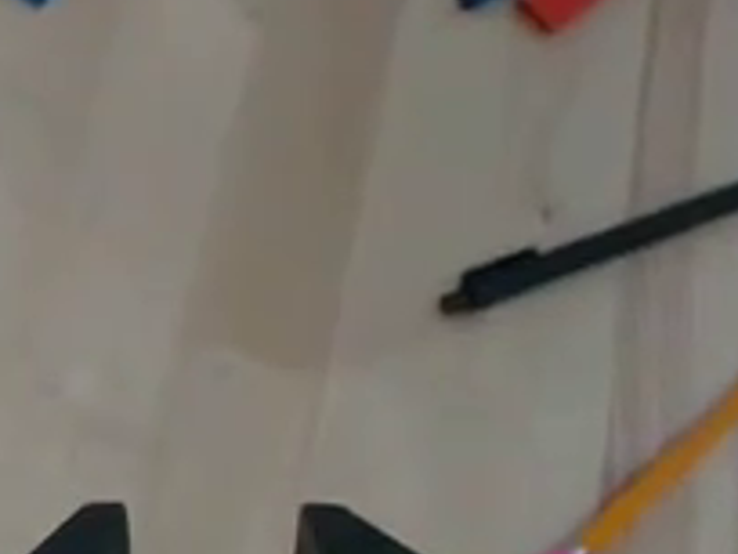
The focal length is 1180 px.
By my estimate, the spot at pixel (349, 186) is 402mm from the camera.
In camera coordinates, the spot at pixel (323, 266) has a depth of 385mm.
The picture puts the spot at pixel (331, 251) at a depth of 388mm.
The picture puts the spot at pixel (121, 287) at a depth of 354mm.
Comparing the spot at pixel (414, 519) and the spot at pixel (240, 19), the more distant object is the spot at pixel (240, 19).
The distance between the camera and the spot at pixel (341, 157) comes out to 406mm.
